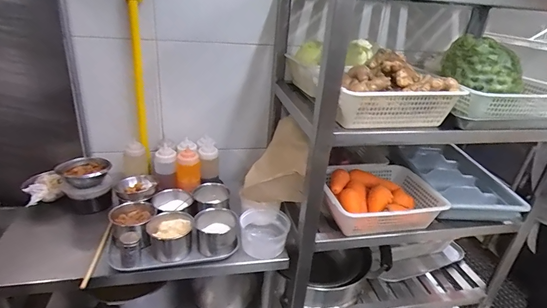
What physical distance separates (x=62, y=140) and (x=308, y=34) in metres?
0.975

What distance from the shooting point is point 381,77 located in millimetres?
882

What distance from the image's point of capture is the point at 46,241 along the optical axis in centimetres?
97.6

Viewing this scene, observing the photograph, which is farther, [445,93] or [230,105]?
[230,105]

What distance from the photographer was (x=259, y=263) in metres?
0.911

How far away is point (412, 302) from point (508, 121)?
2.188ft

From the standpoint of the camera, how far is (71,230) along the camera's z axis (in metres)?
0.999

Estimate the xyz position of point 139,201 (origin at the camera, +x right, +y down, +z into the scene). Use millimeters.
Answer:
(-395, 140, 962)

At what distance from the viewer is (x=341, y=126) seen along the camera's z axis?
0.797 meters

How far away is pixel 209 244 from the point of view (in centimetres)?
89.2

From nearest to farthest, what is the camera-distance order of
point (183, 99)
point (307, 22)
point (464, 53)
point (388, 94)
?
point (388, 94)
point (464, 53)
point (307, 22)
point (183, 99)

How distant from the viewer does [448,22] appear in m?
1.256

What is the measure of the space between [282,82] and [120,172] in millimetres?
641

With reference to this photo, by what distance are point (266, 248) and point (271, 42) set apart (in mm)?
690

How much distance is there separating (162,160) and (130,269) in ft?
1.127

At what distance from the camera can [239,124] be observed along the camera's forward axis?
128.8 cm

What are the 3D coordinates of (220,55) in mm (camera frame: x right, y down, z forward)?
(-206, -381, 1264)

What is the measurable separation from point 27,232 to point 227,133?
0.717 metres

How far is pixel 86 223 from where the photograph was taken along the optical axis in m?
1.015

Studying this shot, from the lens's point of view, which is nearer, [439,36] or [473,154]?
[439,36]

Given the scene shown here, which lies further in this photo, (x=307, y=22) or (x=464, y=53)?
(x=307, y=22)

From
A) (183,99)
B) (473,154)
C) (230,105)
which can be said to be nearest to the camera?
(183,99)

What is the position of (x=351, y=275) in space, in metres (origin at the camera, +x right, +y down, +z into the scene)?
(0.257, 0.399, 1.084)
